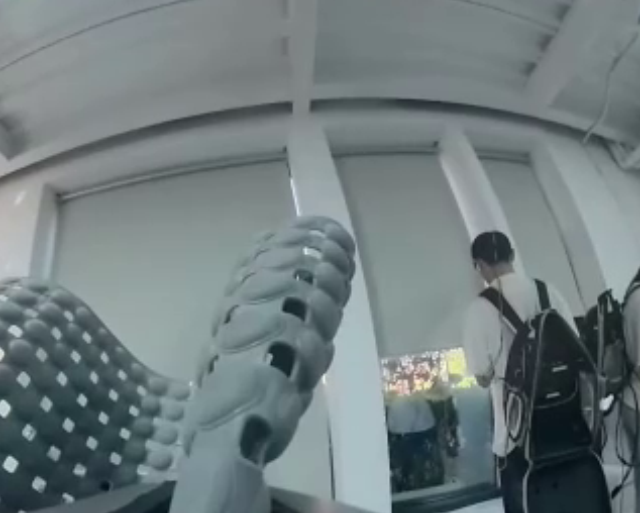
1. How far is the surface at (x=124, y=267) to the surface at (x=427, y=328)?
roughly 1.59 metres
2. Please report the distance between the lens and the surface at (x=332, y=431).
1.23 metres from the camera.
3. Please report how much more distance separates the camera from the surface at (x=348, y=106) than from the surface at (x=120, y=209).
Something like 0.32 metres.
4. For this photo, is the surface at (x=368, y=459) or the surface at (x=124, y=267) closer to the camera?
The surface at (x=368, y=459), it seems.
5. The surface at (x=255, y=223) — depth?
1.60 metres.
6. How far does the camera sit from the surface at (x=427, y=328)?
Somewhere near 1.55 metres.
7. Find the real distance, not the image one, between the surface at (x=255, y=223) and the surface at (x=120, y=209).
Approximately 0.79 metres.
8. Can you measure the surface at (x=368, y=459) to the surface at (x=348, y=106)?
~1.82 metres
